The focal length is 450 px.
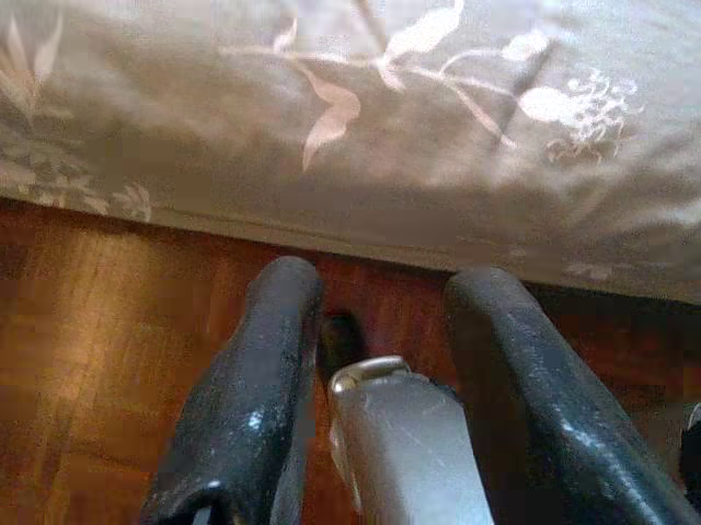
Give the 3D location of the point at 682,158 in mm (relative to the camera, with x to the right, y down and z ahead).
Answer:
(204, -65, 264)

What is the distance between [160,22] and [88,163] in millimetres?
137

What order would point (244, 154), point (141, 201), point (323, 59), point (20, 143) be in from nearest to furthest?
point (323, 59)
point (244, 154)
point (20, 143)
point (141, 201)

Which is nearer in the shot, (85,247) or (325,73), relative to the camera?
(325,73)

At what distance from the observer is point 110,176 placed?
353 mm

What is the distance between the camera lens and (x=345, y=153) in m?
0.277

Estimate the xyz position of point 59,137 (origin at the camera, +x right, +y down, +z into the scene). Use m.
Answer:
(-0.202, -0.088, 0.301)

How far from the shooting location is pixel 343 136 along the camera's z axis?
271 mm

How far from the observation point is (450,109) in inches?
10.35

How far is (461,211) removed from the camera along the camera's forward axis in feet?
0.987

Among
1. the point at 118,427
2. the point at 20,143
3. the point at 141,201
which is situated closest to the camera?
the point at 20,143

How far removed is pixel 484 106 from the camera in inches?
10.33

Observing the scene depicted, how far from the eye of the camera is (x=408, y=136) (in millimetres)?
269

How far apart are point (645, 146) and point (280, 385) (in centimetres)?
29.1

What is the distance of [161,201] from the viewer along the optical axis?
1.256 feet

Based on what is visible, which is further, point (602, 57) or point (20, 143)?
point (20, 143)

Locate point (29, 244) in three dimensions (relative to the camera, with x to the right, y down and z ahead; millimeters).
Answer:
(-488, -30, 661)

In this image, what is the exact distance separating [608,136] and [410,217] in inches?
5.29

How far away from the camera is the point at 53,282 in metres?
0.660

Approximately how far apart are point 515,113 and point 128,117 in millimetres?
240

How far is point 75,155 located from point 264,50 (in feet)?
0.578

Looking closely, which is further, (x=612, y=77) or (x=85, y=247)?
(x=85, y=247)

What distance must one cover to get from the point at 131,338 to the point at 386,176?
53.8 centimetres
